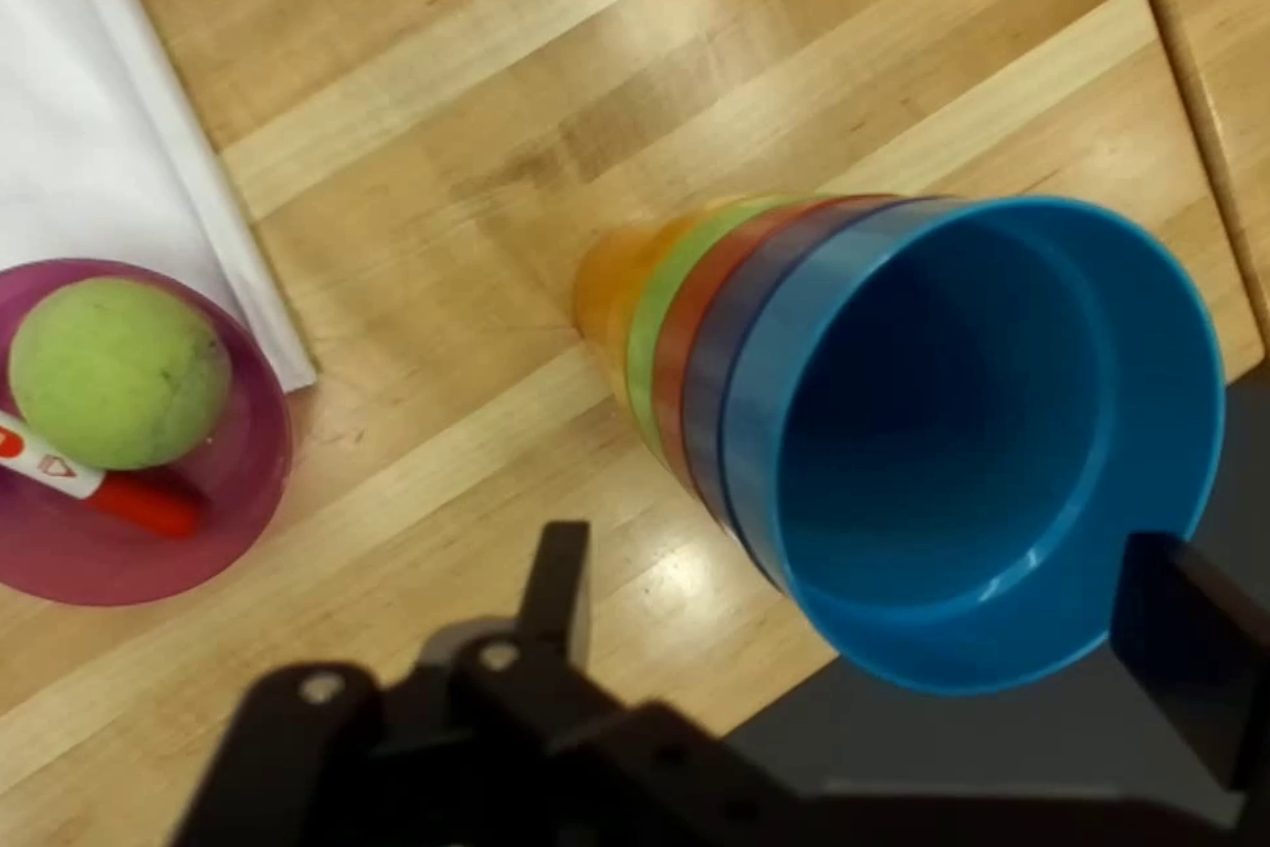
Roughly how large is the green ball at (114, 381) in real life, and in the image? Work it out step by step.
Real size ~ 6.0 cm
Opposite edges: (75, 459), (160, 290)
Apparent size = sqrt((160 - 75)**2 + (459 - 290)**2) = 189 px
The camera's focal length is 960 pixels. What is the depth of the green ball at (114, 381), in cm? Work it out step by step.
Depth = focal length * real size / apparent size = 960 * 6.0 / 189 = 30.5 cm
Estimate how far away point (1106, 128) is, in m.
0.436
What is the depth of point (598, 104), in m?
0.379
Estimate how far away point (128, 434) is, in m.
0.305
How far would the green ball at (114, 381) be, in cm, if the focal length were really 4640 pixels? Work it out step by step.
Depth = focal length * real size / apparent size = 4640 * 6.0 / 189 = 147.3 cm
